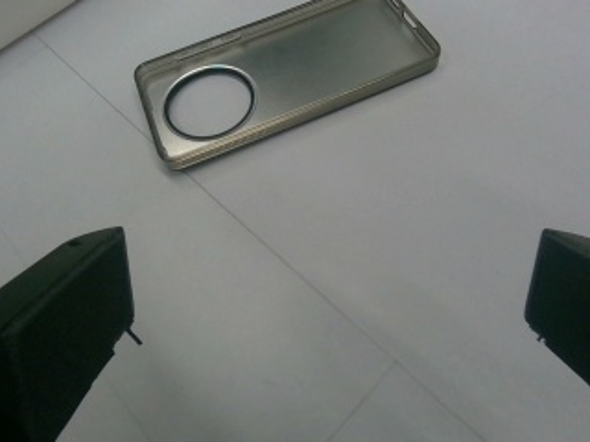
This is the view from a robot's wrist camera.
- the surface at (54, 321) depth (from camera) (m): 0.063
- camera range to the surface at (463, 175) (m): 0.197
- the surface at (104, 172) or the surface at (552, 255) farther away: surface at (104, 172)
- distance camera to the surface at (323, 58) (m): 0.239
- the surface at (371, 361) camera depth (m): 0.167
